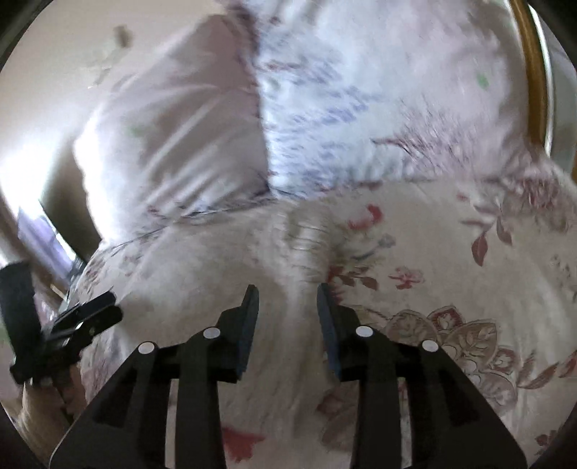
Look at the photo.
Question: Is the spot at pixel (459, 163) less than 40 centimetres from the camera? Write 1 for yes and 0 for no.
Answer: 1

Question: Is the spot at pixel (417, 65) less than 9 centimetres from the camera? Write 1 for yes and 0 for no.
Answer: 0

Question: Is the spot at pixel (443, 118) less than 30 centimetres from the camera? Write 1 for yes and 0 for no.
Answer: 1

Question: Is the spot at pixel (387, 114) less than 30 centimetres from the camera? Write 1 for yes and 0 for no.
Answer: 1

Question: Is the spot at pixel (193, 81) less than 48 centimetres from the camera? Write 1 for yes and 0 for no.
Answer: 1

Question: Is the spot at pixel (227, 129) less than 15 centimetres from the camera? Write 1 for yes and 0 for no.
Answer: 0

